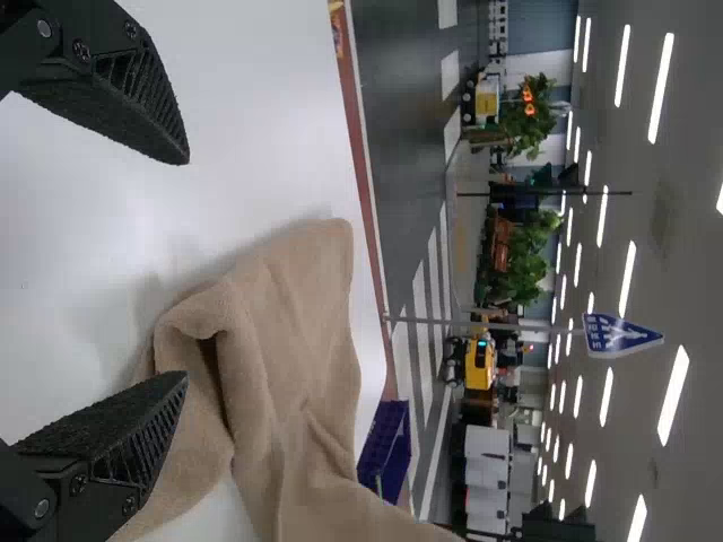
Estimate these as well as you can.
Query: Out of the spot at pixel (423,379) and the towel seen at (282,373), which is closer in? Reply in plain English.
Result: I'd say the towel seen at (282,373).
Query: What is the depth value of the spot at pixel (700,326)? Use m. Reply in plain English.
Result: It's roughly 4.11 m from the lens.
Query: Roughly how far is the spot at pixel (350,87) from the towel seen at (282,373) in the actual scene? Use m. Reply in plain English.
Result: My estimate is 2.76 m.
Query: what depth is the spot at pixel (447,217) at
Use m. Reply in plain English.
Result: Depth: 6.87 m.
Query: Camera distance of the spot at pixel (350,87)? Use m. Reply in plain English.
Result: Around 2.85 m.
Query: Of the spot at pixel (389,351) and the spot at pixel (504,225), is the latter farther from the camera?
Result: yes
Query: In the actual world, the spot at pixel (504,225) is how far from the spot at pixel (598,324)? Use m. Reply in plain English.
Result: It comes to 9.76 m.
